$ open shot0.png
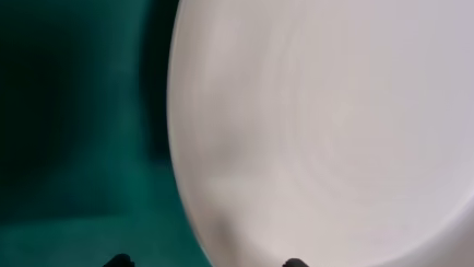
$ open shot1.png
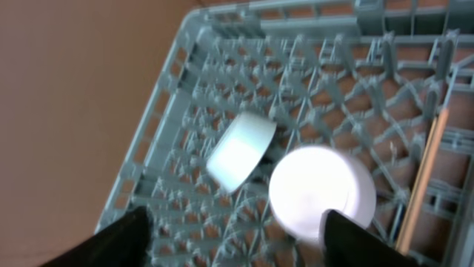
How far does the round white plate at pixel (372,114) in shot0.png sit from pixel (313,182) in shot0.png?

About 3.4 cm

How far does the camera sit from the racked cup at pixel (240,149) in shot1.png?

About 30.5 cm

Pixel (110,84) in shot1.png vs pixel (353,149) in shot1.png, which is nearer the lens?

Pixel (353,149) in shot1.png

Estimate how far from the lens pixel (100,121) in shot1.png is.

About 49.5 cm

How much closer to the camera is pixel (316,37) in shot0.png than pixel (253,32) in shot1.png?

32.0 cm

